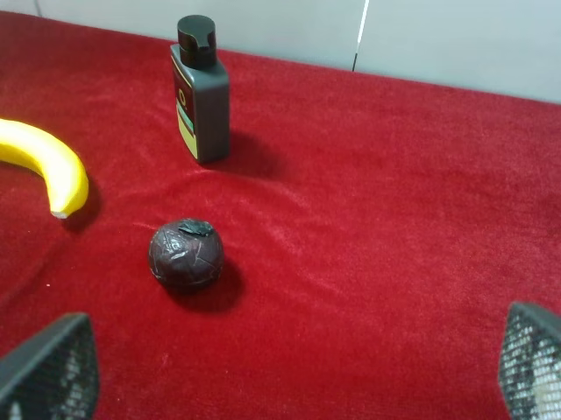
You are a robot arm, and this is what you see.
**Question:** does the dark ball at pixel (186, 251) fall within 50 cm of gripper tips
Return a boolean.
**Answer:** true

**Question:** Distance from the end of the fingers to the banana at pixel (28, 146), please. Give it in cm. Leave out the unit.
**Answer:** 43.4

